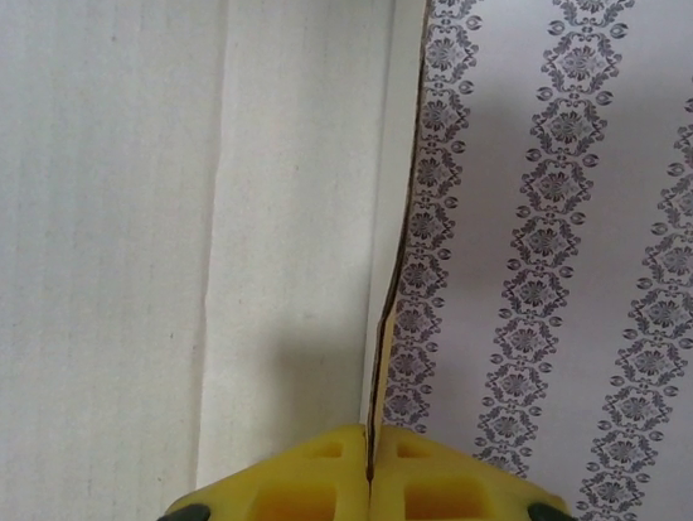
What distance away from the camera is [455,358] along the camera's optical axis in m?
0.595

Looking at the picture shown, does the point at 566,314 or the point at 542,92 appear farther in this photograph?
the point at 566,314

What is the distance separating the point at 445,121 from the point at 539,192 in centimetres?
12.3

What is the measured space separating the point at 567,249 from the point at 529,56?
0.658 ft

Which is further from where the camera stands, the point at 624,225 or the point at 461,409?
the point at 461,409

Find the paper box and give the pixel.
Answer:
[148,208]

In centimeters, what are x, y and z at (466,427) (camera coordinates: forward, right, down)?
(61.8, 15.2, 21.0)

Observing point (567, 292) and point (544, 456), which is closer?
point (567, 292)

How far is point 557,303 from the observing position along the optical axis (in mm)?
542

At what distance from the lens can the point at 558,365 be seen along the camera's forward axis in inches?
22.11

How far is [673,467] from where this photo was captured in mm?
557

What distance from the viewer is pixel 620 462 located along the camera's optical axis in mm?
574

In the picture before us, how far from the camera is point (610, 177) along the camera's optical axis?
490 millimetres

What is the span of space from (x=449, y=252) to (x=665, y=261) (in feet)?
0.728

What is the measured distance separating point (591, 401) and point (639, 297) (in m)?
0.137

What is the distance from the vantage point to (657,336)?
0.521 m

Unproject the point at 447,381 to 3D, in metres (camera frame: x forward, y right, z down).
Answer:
(0.607, 0.125, 0.149)

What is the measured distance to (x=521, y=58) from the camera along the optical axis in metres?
0.480
